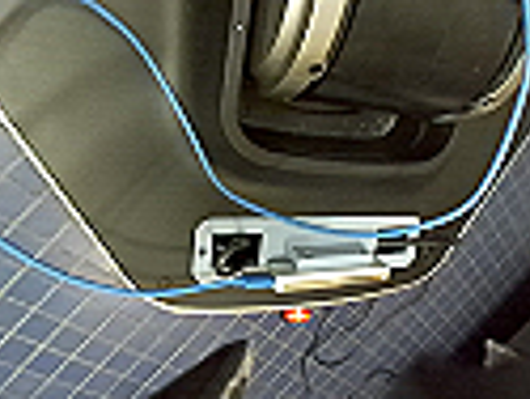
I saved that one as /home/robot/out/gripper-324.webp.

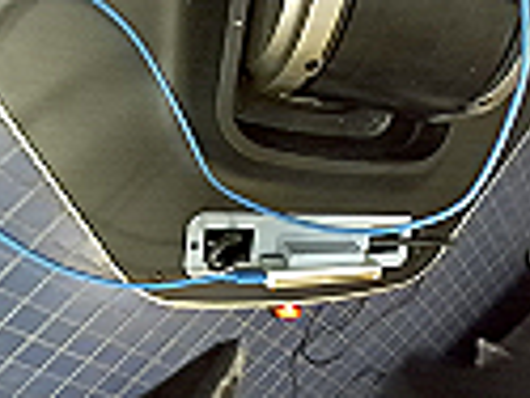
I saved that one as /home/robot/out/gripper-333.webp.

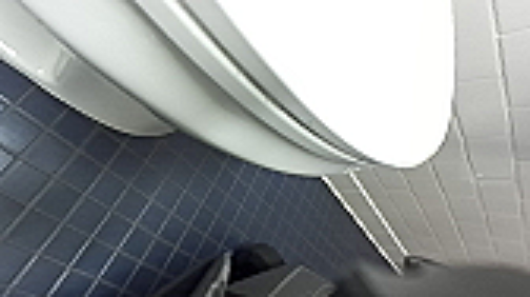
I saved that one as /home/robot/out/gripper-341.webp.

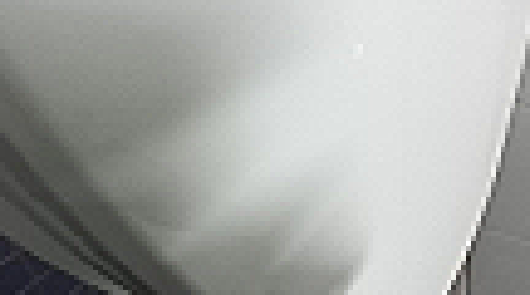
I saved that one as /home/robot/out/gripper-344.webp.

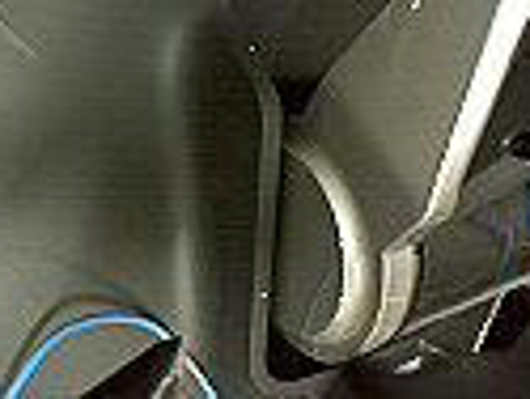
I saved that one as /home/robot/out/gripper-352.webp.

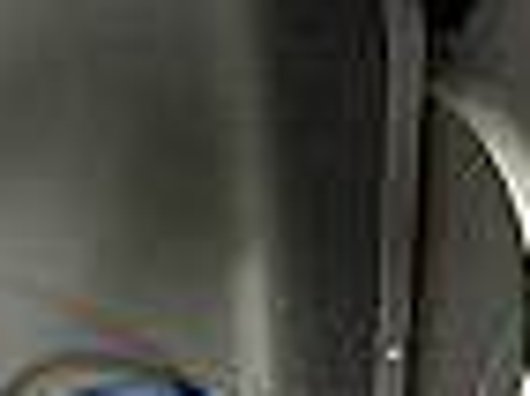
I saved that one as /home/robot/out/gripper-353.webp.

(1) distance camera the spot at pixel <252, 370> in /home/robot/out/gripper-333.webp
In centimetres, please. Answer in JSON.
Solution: {"result_cm": 83.2}
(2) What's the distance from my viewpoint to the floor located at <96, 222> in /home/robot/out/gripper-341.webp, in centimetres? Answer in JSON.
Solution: {"result_cm": 48.5}
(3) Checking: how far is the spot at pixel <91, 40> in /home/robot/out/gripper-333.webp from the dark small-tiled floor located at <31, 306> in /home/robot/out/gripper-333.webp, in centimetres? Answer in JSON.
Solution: {"result_cm": 52.9}
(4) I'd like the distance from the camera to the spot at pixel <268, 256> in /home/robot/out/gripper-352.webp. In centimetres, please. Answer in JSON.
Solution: {"result_cm": 19.4}
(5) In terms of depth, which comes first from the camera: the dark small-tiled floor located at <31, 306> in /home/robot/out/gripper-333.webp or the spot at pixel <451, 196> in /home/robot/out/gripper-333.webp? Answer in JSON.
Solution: {"result": "spot at pixel <451, 196> in /home/robot/out/gripper-333.webp"}
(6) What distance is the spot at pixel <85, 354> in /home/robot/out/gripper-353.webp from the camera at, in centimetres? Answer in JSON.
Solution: {"result_cm": 19.8}
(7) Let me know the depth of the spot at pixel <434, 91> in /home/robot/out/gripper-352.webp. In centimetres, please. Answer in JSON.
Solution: {"result_cm": 13.5}
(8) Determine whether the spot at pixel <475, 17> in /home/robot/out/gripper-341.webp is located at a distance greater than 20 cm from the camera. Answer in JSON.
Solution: {"result": true}
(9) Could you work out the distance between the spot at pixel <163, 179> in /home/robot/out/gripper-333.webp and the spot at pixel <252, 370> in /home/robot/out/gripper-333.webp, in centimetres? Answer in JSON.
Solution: {"result_cm": 68.8}
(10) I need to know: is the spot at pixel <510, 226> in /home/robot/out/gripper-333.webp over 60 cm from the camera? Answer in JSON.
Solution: {"result": true}
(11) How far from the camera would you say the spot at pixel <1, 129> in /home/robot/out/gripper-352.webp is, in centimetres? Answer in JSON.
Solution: {"result_cm": 15.2}
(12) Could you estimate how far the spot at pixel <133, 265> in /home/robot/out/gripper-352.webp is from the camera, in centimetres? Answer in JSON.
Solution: {"result_cm": 19.1}
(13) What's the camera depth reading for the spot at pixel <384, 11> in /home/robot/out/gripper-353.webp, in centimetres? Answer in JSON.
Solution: {"result_cm": 16.4}
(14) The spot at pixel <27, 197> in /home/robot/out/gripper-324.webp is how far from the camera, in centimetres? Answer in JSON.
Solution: {"result_cm": 55.1}
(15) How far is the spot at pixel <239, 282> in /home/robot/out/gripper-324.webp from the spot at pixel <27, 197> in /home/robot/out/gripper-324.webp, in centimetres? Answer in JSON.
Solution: {"result_cm": 41.3}
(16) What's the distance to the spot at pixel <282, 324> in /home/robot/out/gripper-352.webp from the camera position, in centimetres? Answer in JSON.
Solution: {"result_cm": 20.7}
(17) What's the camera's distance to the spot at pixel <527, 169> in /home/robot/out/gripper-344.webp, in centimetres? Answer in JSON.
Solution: {"result_cm": 44.8}
